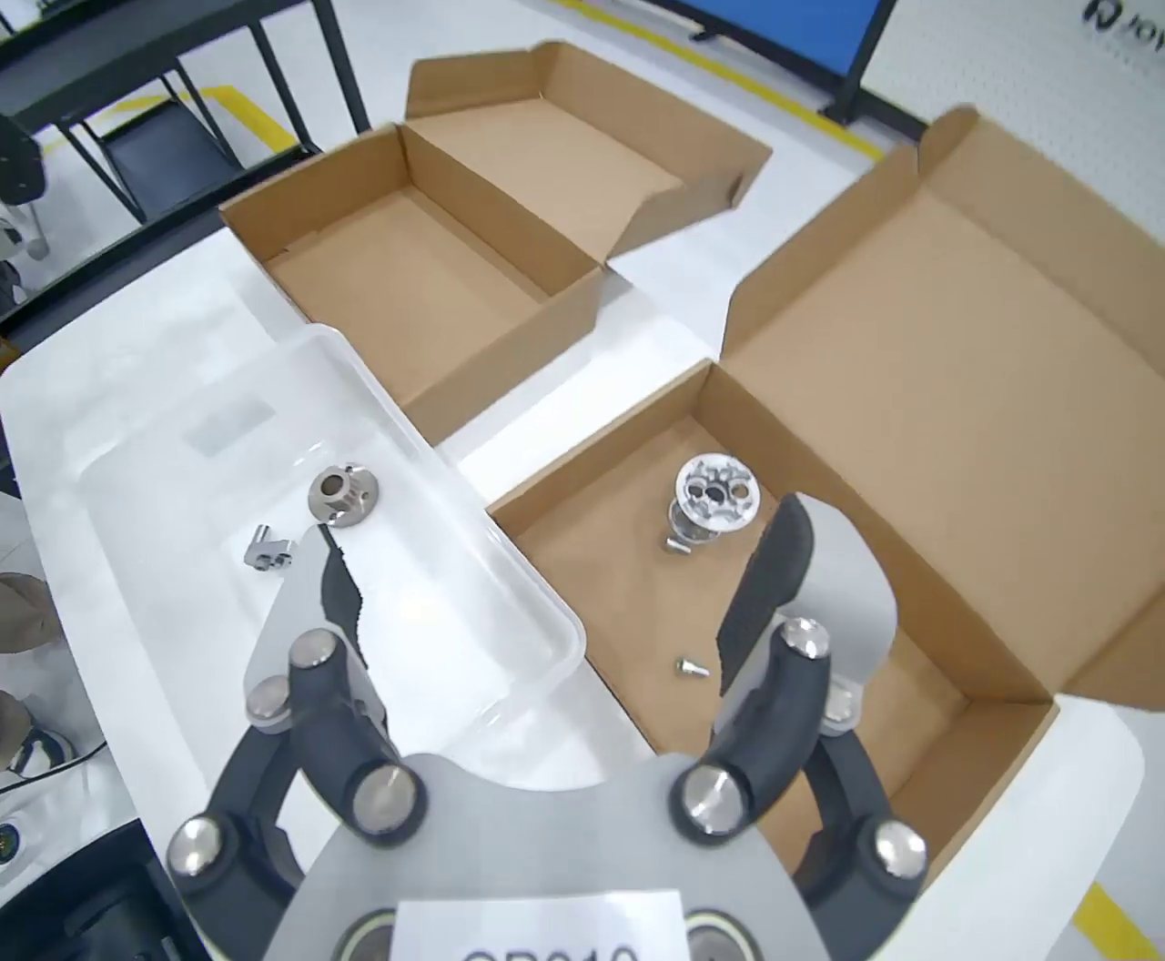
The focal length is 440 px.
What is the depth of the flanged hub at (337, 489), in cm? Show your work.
Real size ≈ 4.9 cm
Edge pixels: (320, 472), (365, 517)
Size in the image = √((365 - 320)² + (517 - 472)²) = 64 px
Depth = focal length × real size / size in the image = 440 × 4.9 / 64 = 33.7 cm
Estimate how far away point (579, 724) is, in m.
0.297
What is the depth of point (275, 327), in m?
0.418
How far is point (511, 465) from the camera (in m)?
0.370
